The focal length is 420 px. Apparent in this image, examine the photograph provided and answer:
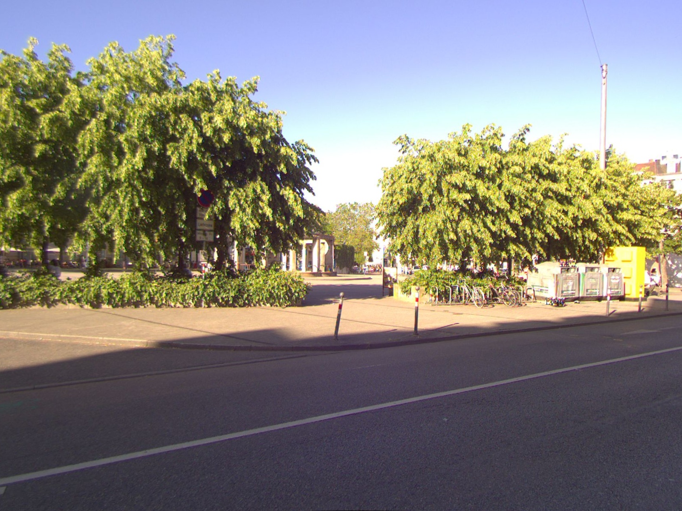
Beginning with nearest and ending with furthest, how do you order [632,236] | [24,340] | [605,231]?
1. [24,340]
2. [605,231]
3. [632,236]

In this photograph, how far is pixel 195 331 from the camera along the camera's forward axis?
356 inches

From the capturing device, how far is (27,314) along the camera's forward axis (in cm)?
1097

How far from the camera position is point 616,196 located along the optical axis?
19007 millimetres

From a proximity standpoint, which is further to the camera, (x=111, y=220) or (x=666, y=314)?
(x=666, y=314)

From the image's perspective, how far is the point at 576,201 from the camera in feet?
58.0

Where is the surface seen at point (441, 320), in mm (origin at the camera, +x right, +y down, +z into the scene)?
(2701, 1680, 11135)

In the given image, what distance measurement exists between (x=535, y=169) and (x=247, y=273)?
40.7 ft

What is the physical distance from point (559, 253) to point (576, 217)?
2.83m

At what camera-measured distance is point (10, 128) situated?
11855mm

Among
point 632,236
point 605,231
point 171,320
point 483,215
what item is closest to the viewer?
point 171,320

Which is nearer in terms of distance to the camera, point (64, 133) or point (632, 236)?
point (64, 133)

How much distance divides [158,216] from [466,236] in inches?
417

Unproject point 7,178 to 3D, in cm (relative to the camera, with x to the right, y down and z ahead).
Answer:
(-1017, -227, 1330)

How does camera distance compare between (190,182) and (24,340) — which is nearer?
(24,340)

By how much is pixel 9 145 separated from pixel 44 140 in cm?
85

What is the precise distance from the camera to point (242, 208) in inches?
533

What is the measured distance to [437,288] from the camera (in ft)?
51.4

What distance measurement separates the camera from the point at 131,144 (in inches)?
466

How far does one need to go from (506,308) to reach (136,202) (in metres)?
12.0

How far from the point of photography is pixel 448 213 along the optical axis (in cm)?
1502

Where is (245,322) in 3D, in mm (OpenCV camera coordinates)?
(-2309, 1575, 10270)

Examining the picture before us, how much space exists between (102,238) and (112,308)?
2135 mm
